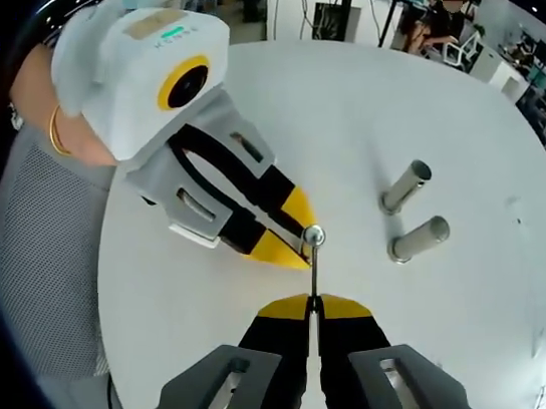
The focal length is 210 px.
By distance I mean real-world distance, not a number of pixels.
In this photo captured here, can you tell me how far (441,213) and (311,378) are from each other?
0.213 meters

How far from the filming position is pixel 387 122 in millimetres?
242

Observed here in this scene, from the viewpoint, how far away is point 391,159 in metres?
0.214

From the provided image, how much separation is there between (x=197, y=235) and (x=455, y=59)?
8.471 ft

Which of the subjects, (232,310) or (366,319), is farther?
(232,310)

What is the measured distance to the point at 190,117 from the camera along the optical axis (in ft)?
0.363

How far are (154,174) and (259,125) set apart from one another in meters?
0.166

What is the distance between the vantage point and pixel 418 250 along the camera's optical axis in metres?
0.135

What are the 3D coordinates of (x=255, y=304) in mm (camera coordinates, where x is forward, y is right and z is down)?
(159, -16, 80)

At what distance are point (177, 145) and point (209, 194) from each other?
0.036 metres

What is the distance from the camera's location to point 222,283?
0.551 feet

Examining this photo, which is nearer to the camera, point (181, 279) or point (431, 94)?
point (181, 279)

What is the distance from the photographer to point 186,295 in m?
0.164

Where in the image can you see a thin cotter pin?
(312, 272)

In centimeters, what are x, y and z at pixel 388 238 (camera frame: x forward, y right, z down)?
(17.6, 10.7, 3.2)

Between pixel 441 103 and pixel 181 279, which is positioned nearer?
pixel 181 279

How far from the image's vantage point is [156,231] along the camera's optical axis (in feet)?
0.625

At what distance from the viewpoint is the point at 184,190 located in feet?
0.372
